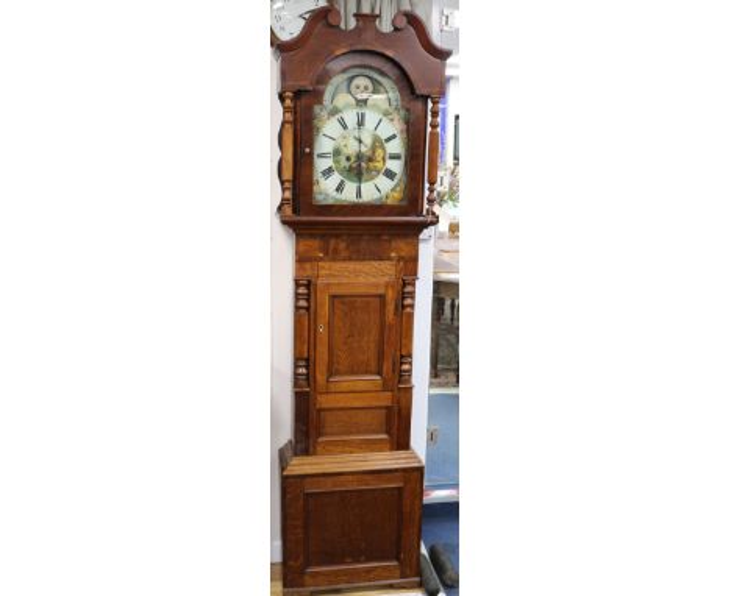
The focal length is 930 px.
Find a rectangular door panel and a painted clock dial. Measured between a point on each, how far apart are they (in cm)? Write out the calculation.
Rectangular door panel: pixel (355, 336), depth ≈ 364.9 cm
Painted clock dial: pixel (360, 141), depth ≈ 347.4 cm
Gap across the image ≈ 73.6 cm
Depth gap = 364.9 − 347.4 = 17.5 cm
Distance = √(gap across the image² + depth gap²) = √(73.6² + 17.5²) = 75.7 cm
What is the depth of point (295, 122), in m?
3.436
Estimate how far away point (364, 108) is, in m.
3.455
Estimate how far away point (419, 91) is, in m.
3.445
